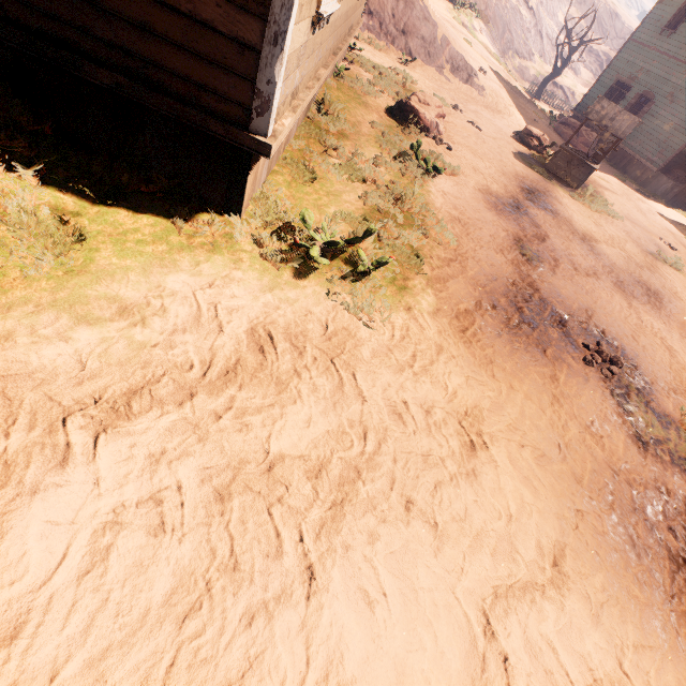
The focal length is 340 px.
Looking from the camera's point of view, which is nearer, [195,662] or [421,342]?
[195,662]

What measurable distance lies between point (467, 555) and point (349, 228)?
4012 mm

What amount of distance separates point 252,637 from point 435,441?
1.95 m

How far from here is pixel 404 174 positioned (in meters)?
6.86

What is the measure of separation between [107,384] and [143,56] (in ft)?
9.04

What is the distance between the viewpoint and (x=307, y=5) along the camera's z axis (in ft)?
10.2

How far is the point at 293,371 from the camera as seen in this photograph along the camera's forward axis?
3.00m

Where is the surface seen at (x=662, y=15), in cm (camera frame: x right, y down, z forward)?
(1796, -1838, 1925)

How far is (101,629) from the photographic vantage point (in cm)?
167

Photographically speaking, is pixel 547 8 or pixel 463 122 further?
pixel 547 8

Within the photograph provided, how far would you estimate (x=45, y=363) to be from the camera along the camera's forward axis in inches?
90.4

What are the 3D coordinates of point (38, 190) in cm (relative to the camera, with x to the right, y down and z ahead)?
(-271, -136, 305)

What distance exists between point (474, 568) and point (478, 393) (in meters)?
1.70

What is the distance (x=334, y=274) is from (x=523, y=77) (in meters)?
45.3

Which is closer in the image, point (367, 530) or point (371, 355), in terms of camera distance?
point (367, 530)

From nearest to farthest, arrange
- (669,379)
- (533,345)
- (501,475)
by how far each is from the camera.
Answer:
(501,475) < (533,345) < (669,379)

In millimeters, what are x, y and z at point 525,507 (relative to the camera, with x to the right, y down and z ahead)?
(1619, 1458, 3039)

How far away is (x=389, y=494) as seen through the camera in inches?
103

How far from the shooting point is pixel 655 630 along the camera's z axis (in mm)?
2777

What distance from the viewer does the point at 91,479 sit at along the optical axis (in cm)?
202

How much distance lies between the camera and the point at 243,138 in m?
3.19

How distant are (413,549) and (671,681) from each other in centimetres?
221

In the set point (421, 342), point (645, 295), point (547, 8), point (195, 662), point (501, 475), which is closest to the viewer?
point (195, 662)
